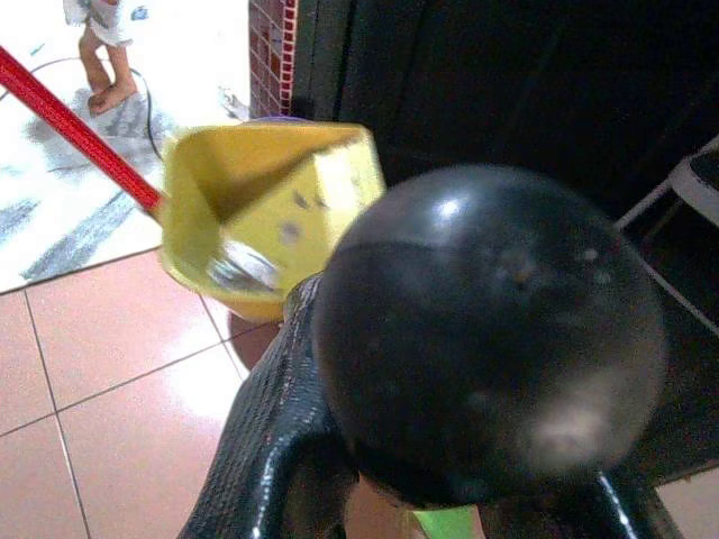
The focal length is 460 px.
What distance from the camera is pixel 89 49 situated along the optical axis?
1225 mm

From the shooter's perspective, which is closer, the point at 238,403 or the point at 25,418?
the point at 238,403

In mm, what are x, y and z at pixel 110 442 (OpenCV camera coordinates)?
(-435, 312, 792)

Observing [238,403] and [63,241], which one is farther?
[63,241]

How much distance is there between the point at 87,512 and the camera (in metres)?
0.732

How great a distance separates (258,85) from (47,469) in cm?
85.9

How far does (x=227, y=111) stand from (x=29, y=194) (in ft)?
1.859

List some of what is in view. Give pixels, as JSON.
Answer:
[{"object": "dustpan", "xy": [264, 209]}]

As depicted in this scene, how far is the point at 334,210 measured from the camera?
0.560 metres

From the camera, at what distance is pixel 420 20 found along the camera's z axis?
84.9 cm

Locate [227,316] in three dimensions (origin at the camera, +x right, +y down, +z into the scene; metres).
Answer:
(-0.280, 0.109, 0.960)

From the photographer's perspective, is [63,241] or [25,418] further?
[63,241]

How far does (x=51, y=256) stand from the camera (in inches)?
38.61

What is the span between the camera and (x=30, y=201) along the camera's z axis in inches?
41.84

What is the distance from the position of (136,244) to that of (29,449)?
0.448 metres

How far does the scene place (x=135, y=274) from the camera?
3.233 ft

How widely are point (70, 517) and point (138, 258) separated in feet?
1.655

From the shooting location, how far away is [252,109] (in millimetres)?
1140
